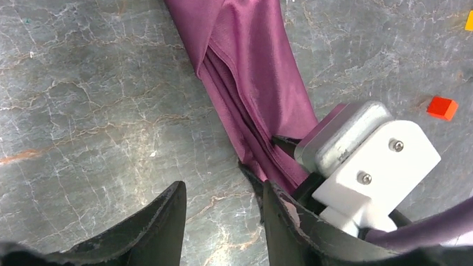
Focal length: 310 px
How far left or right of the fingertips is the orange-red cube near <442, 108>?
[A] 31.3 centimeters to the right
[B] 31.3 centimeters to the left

[A]

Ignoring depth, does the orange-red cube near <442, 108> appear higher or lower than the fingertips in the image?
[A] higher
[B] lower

[A]

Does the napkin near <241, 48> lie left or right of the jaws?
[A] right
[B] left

[A]

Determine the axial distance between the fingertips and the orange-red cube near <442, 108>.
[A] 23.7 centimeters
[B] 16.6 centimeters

[A]

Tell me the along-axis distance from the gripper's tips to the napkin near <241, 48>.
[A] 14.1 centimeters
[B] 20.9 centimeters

[A]

